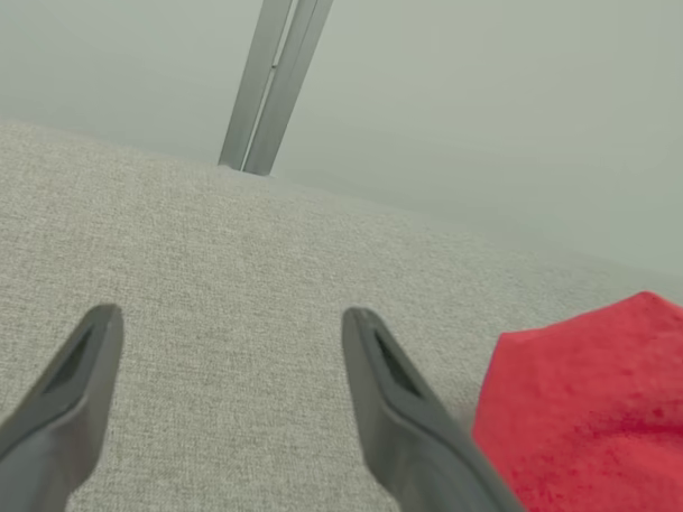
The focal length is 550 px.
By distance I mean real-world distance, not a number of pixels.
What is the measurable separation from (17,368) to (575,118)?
2.598 feet

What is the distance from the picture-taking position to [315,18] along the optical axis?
65.9cm

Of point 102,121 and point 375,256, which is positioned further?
point 102,121

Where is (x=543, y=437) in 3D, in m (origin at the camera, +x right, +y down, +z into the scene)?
(0.069, 0.063, 0.203)

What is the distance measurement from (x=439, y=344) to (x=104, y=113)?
54.5 centimetres

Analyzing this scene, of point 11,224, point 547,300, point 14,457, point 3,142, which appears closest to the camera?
point 14,457

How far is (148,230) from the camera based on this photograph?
0.287 meters

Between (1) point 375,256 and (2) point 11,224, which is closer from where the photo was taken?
(2) point 11,224

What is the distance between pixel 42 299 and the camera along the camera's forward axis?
213 mm

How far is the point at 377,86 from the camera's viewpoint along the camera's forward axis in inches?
28.49

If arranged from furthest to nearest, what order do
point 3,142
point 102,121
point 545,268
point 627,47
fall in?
1. point 627,47
2. point 102,121
3. point 545,268
4. point 3,142

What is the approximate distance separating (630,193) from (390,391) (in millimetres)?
918

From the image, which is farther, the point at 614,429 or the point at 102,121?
the point at 102,121

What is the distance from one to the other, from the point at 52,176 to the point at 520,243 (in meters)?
0.382

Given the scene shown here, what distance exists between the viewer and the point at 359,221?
41.4 cm

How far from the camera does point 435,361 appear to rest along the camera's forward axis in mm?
287

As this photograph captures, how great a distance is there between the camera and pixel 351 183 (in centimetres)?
78.9

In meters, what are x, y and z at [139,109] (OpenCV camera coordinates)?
(-0.251, -0.189, 0.663)

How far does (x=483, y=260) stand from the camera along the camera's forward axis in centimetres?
43.1

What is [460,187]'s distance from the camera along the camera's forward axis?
83.3 cm

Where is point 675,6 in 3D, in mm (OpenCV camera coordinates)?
(394, -299, 760)

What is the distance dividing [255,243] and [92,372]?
243mm

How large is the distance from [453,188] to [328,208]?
1.478 ft
